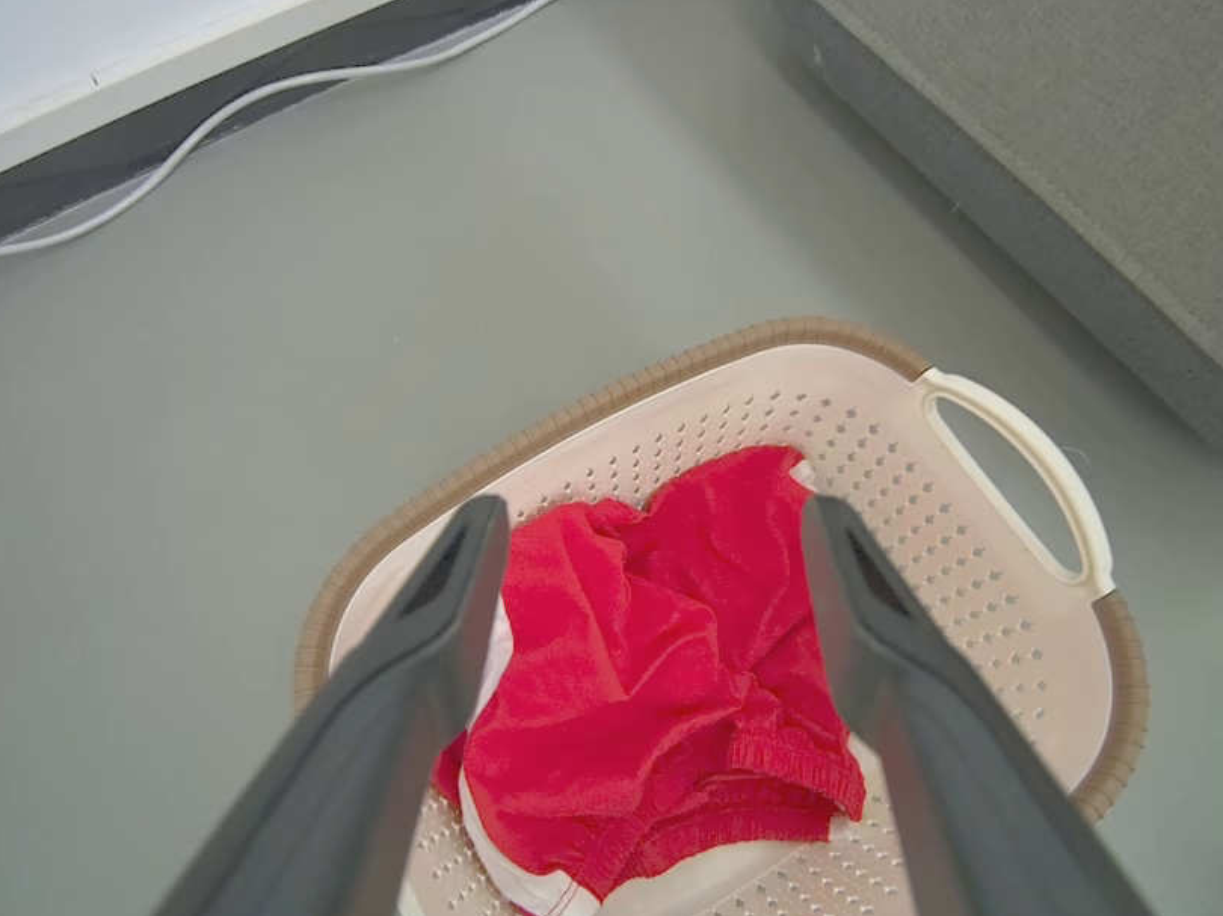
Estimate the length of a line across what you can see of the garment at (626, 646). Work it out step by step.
Actual size ≈ 15.0 cm
Edges: (582, 504), (691, 854)
Size in pixels = √((691 - 582)² + (854 - 504)²) = 367 px
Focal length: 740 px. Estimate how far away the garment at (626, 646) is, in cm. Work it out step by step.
Depth = focal length × actual size / size in pixels = 740 × 15.0 / 367 = 30.2 cm
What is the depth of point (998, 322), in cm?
44.2
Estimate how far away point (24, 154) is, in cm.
39.8
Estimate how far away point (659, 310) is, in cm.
42.9
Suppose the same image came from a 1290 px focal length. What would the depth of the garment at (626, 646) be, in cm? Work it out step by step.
Depth = focal length × actual size / size in pixels = 1290 × 15.0 / 367 = 52.7 cm
